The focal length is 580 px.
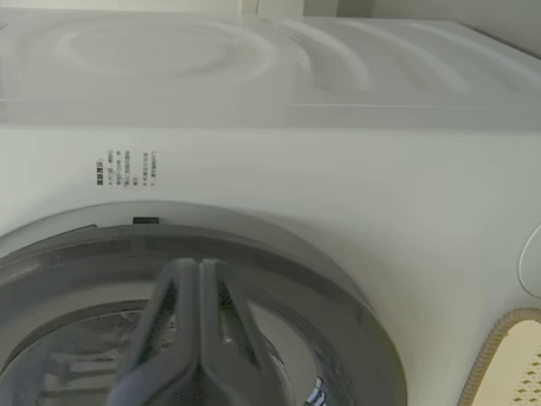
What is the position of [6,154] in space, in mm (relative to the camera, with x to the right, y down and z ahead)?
(-180, -33, 375)

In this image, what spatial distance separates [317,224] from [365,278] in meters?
0.07

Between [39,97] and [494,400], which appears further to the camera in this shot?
[494,400]

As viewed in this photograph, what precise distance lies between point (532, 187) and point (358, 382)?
20.1cm

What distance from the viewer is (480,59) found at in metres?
0.57

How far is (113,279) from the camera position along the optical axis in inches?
15.43

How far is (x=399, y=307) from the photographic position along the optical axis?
1.666ft

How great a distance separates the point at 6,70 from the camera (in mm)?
449

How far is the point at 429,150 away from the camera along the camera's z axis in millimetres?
427

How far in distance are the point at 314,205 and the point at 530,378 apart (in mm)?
276

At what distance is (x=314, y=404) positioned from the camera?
524mm

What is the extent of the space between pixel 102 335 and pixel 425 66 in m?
0.37

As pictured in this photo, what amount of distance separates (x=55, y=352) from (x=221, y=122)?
0.25 meters

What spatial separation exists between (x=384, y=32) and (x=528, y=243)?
10.72 inches

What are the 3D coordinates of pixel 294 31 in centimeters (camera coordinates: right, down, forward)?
(2.4, -18.0, 61.1)

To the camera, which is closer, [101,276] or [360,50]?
[101,276]

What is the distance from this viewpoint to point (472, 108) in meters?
0.46

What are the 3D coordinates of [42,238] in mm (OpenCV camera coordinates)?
(-159, 25, 390)

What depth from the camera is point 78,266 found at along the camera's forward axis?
38.2 cm

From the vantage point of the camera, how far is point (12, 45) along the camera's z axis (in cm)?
51.2

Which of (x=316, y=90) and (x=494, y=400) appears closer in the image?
(x=316, y=90)
